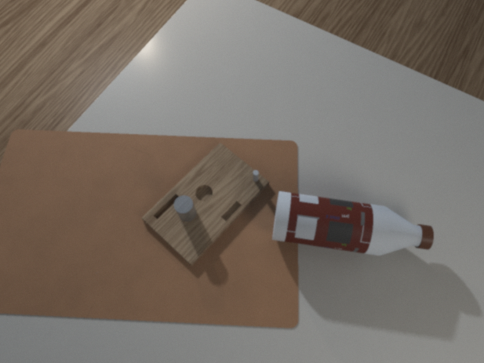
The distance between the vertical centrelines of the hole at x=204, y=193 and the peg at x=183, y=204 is 0.035 meters.
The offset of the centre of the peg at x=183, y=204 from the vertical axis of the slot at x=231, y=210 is 0.059 meters.
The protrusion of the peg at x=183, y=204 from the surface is 0.036 meters.
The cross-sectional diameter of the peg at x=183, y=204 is 0.024 meters.
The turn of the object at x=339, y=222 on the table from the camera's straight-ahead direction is 79°.
